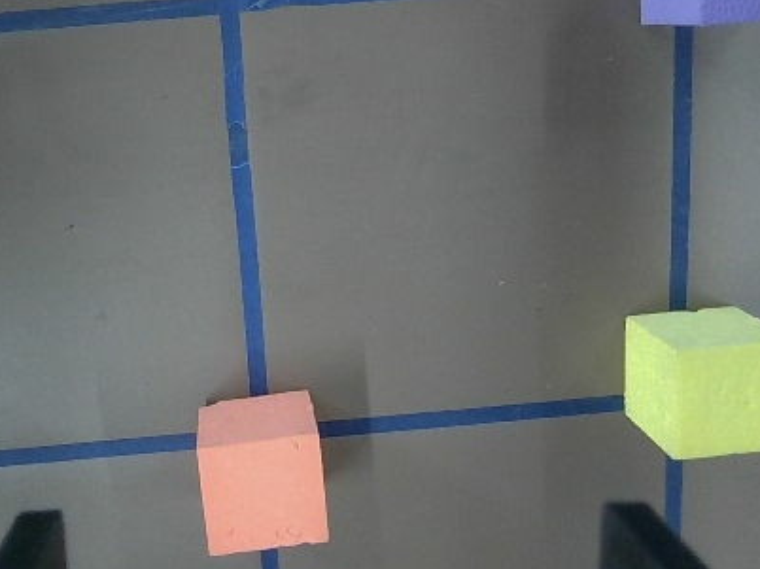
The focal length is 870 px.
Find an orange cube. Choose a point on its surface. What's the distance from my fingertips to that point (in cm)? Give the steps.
Where the fingertips would meet: pixel (329, 532), depth: about 16.0 cm
Orange cube: pixel (256, 445), depth: about 43.4 cm
Ahead = object depth - fingertip depth = 43.4 - 16.0 = 27.4 cm
Right of the fingertips: about -1.8 cm
Down from the fingertips: about 6.0 cm
Total distance = sqrt(ahead^2 + right^2 + down^2) = sqrt(27.4^2 + (-1.8)^2 + 6.0^2) = 28.1 cm
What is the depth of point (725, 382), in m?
0.435
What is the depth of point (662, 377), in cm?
45.1
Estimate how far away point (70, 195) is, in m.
0.467
